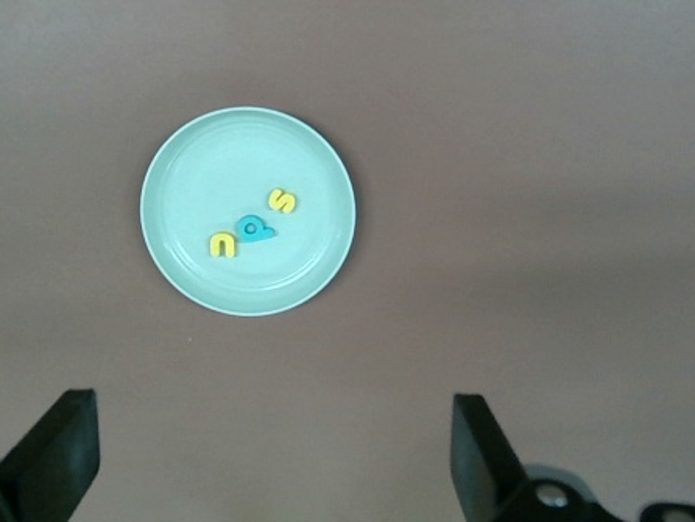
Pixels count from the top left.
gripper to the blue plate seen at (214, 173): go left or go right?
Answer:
Hmm, left.
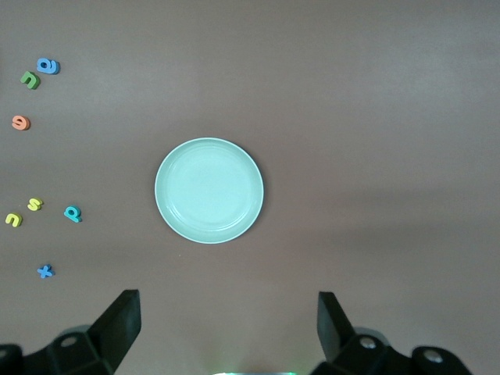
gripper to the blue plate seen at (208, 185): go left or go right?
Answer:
Hmm, left.
